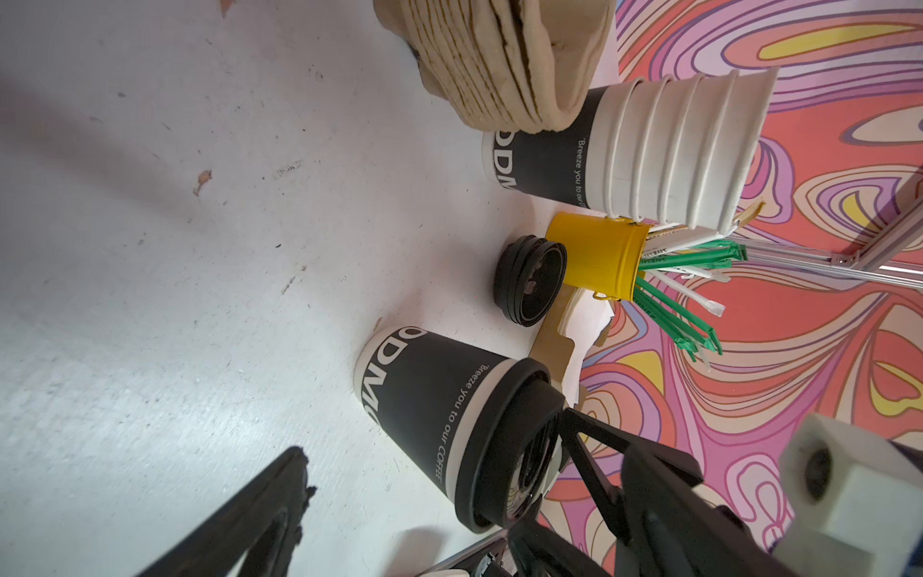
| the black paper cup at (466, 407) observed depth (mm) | 163 |
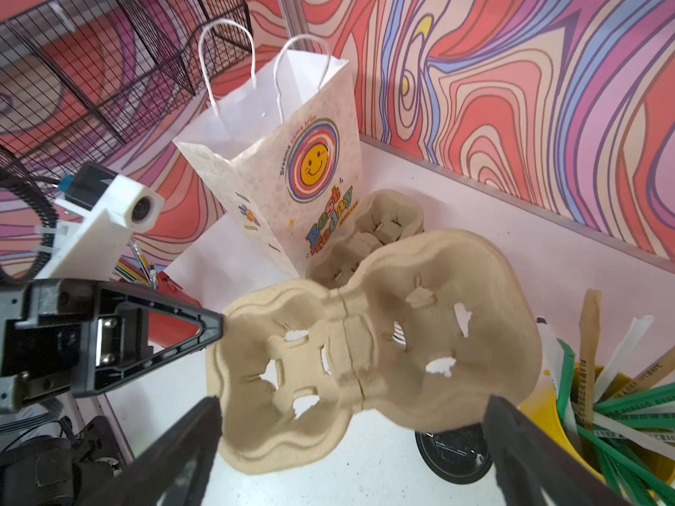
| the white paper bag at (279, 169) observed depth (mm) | 358 |
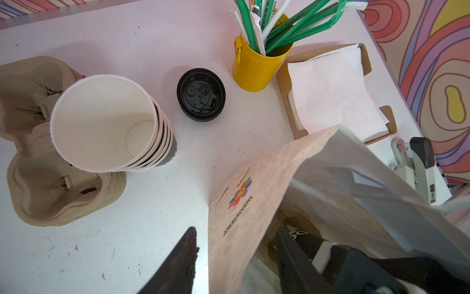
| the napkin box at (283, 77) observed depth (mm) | 367 |
